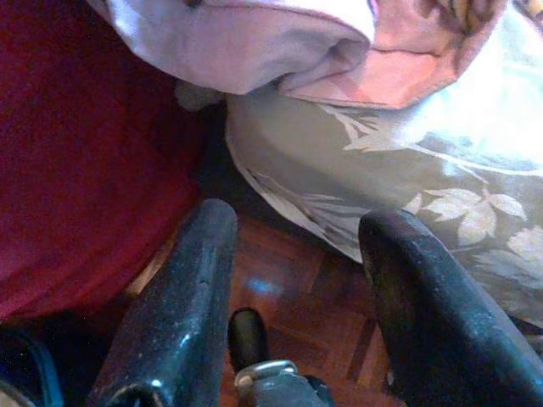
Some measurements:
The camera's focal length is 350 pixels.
Would you say the spot at (15,259) or the wood floor @ (296,298) is farther from the camera?
Answer:
wood floor @ (296,298)
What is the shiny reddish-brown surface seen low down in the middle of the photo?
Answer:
It is a wooden floor.
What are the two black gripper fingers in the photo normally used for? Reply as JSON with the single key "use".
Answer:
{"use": "grasping and holding objects"}
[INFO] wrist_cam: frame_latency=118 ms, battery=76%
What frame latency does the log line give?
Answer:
118 ms
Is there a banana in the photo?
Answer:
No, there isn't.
For my depth test, please say which of the spot at (343,134) and the spot at (128,274) is the farther object.
Answer:
spot at (128,274)
